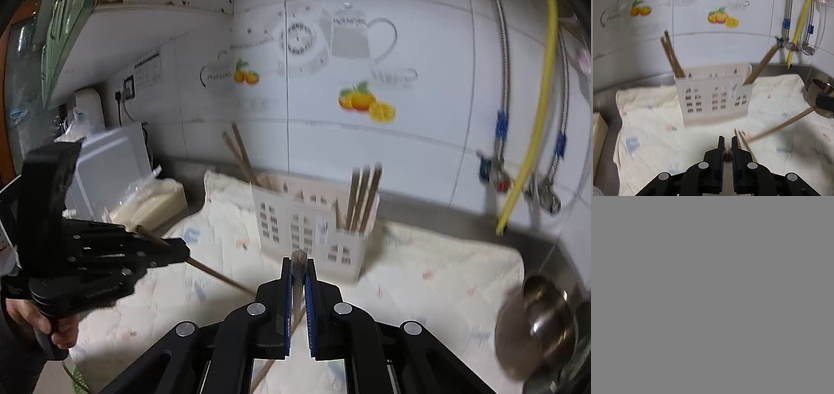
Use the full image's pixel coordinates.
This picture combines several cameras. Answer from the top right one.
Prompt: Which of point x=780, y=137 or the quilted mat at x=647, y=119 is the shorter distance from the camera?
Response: Point x=780, y=137

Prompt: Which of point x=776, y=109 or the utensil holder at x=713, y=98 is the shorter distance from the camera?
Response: The utensil holder at x=713, y=98

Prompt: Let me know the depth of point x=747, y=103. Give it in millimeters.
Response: 331 millimeters

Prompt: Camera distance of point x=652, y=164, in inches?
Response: 8.9 inches

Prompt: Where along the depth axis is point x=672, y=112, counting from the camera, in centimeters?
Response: 35.6 centimeters

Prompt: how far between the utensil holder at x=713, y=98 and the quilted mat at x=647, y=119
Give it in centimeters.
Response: 20.0 centimeters

